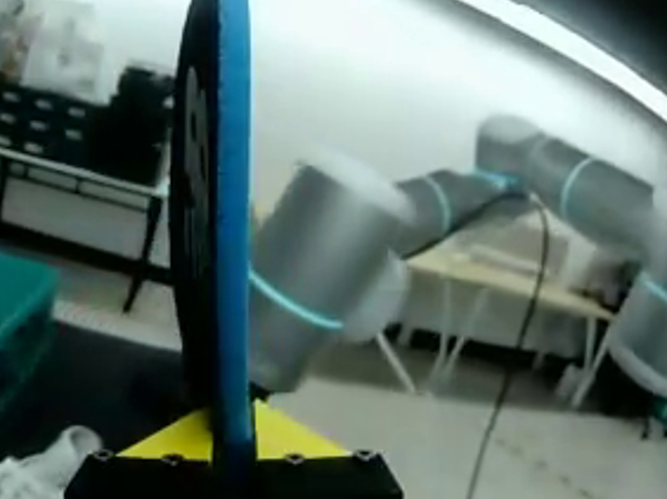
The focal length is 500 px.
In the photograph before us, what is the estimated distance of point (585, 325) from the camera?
410.0 cm

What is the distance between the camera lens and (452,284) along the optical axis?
3449 mm

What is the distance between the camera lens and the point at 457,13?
3.20m

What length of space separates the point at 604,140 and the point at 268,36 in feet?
9.35

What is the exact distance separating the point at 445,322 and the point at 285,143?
161.4 centimetres

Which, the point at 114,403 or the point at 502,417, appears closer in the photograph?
the point at 114,403

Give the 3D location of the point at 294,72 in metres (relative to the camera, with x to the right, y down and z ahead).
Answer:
(-0.225, -1.127, 3.041)

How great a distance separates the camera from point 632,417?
11.648 ft

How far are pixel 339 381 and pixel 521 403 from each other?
1.46m

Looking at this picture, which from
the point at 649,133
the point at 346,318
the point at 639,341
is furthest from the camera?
the point at 649,133

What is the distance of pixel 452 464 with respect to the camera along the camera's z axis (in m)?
2.33

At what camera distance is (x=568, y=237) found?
150.31 inches

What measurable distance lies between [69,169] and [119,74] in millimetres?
676

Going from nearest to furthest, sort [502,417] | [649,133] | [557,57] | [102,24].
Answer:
1. [102,24]
2. [502,417]
3. [557,57]
4. [649,133]

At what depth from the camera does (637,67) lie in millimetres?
3066

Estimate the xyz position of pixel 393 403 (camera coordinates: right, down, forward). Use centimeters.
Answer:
(37.0, 88.5, 279.8)

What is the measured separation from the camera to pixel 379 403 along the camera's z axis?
273.0 cm

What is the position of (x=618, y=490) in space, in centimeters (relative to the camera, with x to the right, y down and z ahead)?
(178.0, 144.0, 240.3)

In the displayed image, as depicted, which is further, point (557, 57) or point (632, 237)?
point (557, 57)

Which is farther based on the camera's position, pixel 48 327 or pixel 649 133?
pixel 649 133

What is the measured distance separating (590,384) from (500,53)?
2.74 meters

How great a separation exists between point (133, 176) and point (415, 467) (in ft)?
6.96

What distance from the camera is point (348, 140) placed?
322.7cm
